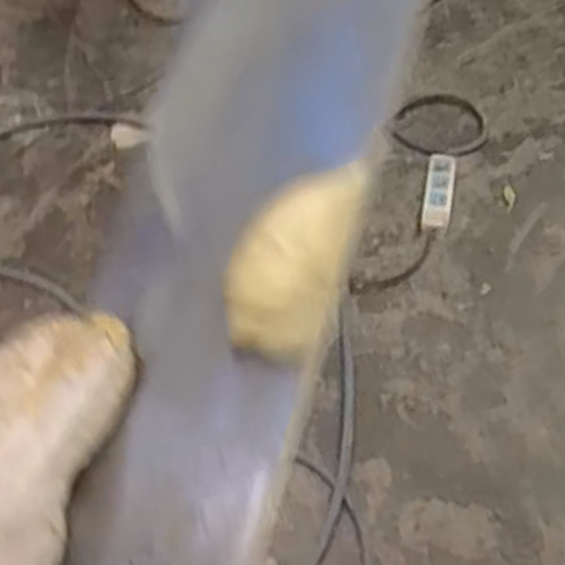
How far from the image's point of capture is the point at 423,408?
1553mm

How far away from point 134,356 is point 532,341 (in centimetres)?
136.4

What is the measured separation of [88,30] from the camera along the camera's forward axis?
2012 mm

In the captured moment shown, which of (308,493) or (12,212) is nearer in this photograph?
(308,493)

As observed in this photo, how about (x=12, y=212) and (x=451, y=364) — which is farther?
(x=12, y=212)

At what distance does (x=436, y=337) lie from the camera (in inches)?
63.79

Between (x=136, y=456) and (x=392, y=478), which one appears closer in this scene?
(x=136, y=456)

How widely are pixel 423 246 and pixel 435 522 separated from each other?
518 mm

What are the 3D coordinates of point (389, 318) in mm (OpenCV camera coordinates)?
(191, 63, 1653)

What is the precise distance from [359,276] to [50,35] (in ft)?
2.818

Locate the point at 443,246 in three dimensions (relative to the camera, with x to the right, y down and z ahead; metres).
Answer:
(0.299, -0.066, 1.712)

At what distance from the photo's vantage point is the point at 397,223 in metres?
1.744

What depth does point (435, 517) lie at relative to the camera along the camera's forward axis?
1450 millimetres

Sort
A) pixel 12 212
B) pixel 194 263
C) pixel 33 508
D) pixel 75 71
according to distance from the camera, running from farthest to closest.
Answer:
pixel 75 71, pixel 12 212, pixel 194 263, pixel 33 508

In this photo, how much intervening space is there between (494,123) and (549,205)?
0.244 meters

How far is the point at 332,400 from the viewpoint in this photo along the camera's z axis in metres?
1.572

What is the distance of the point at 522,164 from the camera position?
5.971 ft

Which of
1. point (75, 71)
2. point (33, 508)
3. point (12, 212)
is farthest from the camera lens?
point (75, 71)

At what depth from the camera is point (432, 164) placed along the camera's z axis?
1795 millimetres

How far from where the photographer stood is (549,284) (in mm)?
1654

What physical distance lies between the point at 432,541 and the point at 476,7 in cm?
121.3

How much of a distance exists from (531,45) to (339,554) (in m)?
1.187

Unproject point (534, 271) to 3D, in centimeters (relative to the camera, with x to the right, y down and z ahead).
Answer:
(45.8, -1.9, 166.9)
